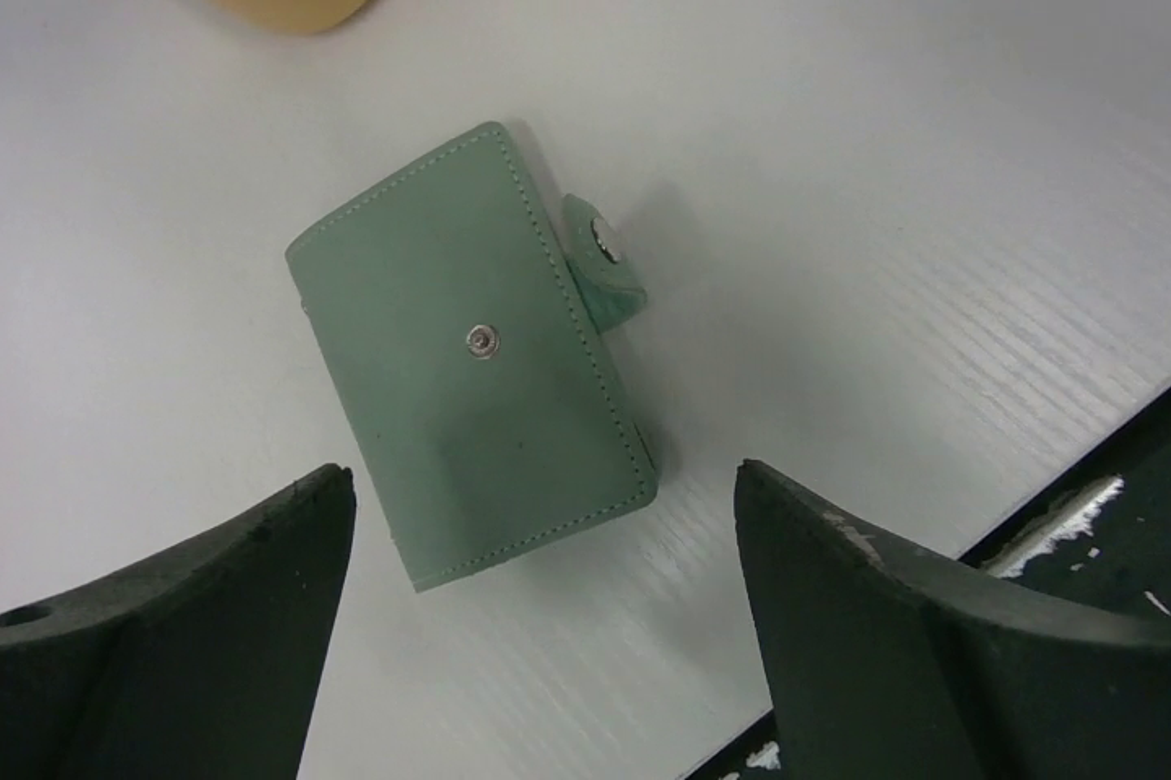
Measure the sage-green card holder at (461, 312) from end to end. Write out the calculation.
Actual span ≈ 10.2 cm
Opposite edges: (419, 160), (565, 534)
Span in pixels = √((565 - 419)² + (534 - 160)²) = 401 px
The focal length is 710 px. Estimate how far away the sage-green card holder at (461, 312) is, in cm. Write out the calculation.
Depth = focal length · actual span / span in pixels = 710 · 10.2 / 401 = 18.1 cm
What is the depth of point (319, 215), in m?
0.214
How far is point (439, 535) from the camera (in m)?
0.178
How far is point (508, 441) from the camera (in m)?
0.171
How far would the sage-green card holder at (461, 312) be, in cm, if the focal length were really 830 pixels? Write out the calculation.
Depth = focal length · actual span / span in pixels = 830 · 10.2 / 401 = 21.1 cm
